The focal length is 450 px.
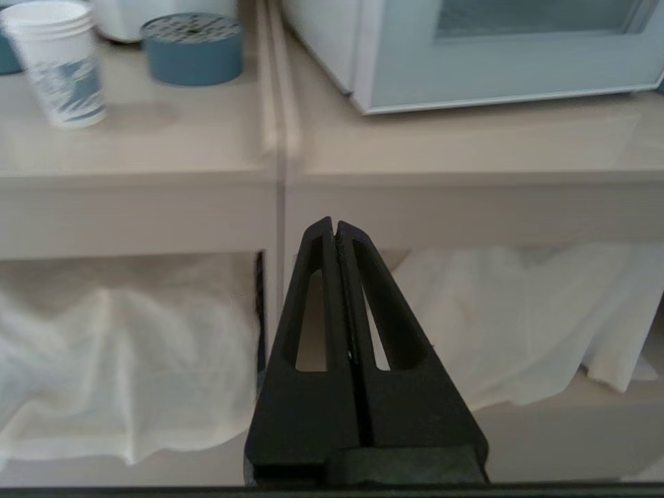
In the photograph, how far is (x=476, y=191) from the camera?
44.7 cm

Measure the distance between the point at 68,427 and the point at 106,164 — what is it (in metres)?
0.51

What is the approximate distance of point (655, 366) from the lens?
35.20 inches

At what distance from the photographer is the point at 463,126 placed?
19.32 inches

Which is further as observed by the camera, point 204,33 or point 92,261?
point 92,261

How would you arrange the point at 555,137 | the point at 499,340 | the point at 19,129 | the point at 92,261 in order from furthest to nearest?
the point at 499,340 > the point at 92,261 > the point at 555,137 > the point at 19,129

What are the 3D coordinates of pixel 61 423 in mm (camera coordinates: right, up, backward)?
(-426, -276, -677)

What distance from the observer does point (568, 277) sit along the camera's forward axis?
705 mm

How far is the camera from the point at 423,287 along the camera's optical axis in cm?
68.4

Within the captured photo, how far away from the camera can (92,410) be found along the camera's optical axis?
0.68m

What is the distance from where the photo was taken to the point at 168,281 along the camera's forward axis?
66.8 centimetres

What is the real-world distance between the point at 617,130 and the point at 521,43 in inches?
5.70

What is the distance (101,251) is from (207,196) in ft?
0.43

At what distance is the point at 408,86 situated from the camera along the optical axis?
1.521 feet

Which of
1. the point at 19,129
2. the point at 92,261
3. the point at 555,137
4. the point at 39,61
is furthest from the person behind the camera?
the point at 92,261

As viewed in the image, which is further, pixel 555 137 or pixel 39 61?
pixel 555 137

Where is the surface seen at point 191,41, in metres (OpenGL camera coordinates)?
(-0.157, 0.232, -0.496)

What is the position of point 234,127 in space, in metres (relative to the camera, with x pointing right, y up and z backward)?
(-0.098, 0.122, -0.449)

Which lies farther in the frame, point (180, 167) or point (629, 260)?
point (629, 260)

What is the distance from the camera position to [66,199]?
0.39 m

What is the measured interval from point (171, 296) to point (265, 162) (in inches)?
14.03

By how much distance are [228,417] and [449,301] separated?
39.4cm

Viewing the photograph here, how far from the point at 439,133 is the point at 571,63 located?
175 mm
